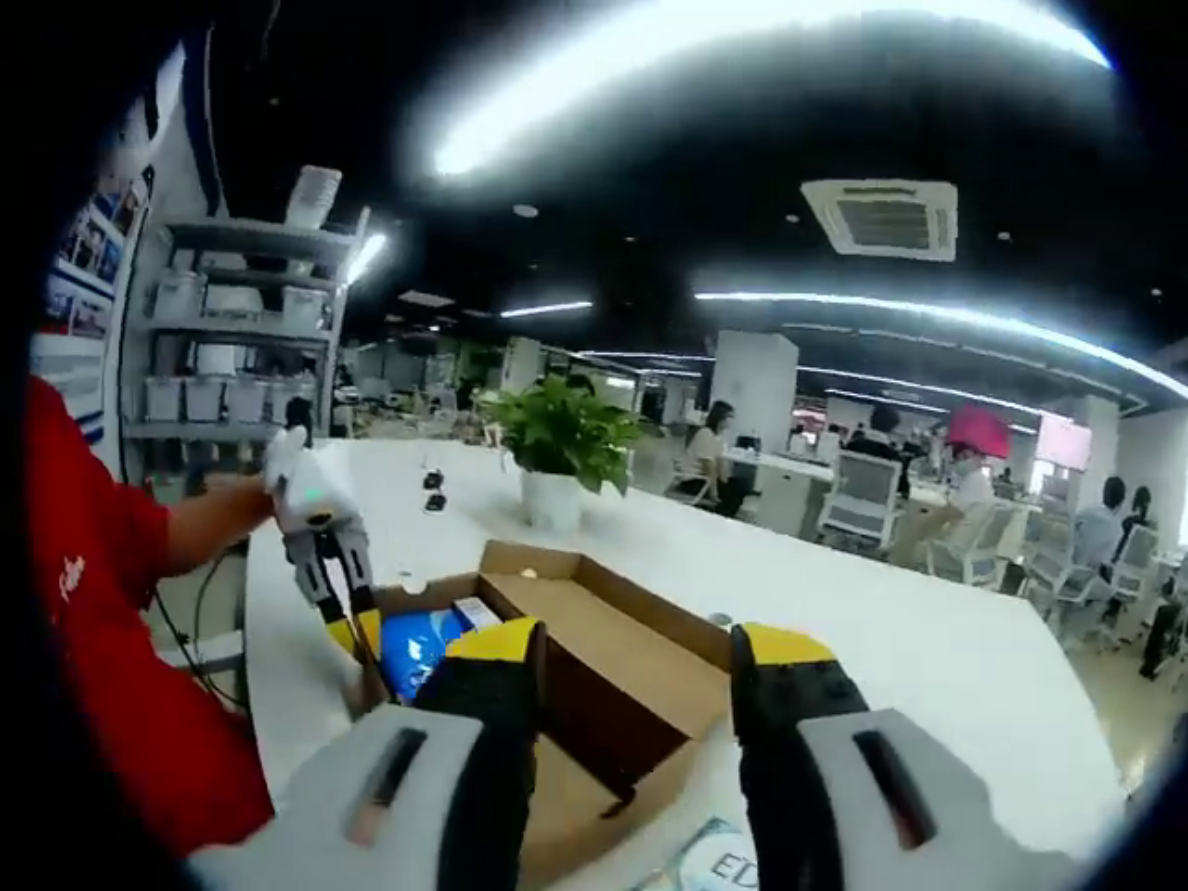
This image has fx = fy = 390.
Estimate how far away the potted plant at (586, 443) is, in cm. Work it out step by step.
Actual size ≈ 27.0 cm
Opposite edges: (520, 467), (638, 426)
Size in pixels = √((638 - 520)² + (467 - 426)²) = 125 px
Depth = focal length · actual size / size in pixels = 390 · 27.0 / 125 = 84.2 cm
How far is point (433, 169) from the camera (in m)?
2.132
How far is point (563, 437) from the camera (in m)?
0.796
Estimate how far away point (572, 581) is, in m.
0.506
